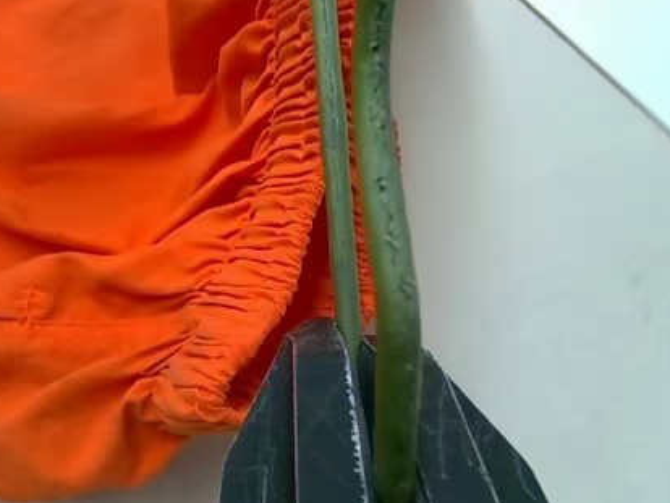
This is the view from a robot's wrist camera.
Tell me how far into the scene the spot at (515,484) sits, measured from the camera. About 0.061 m.
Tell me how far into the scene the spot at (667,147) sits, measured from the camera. About 0.286 m.
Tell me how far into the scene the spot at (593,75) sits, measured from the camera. About 0.305 m.
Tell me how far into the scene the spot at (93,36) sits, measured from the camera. About 0.231 m.
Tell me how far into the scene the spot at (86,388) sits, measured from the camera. About 0.128 m.
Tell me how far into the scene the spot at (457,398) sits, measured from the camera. About 0.071 m.
